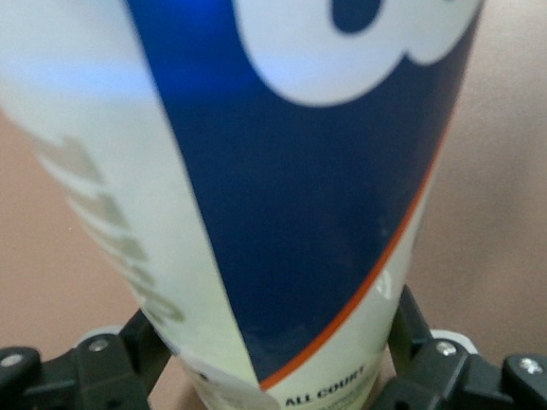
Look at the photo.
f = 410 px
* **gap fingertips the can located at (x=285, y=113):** 13 centimetres
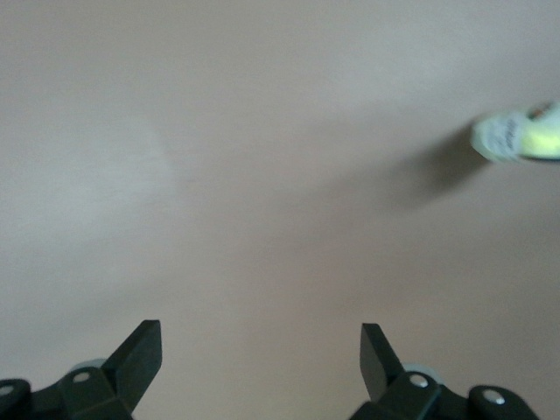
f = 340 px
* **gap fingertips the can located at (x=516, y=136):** 44 centimetres
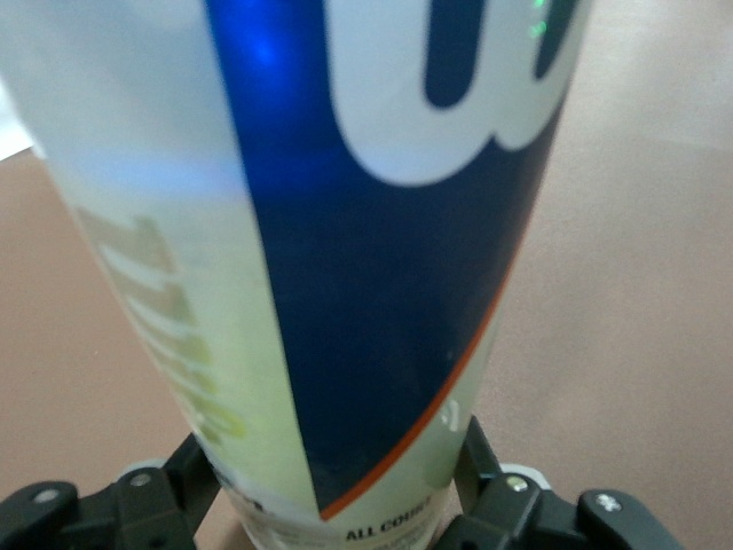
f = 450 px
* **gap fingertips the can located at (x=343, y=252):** 12 centimetres
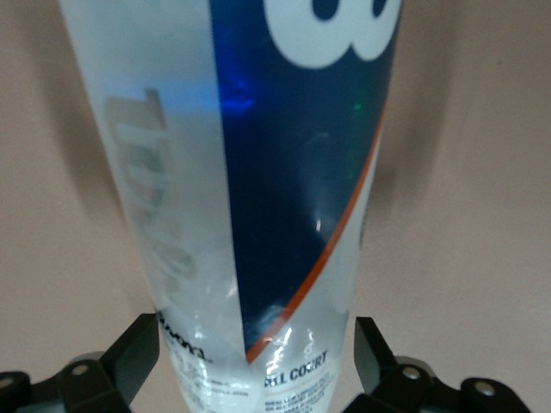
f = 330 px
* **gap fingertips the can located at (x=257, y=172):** 12 centimetres
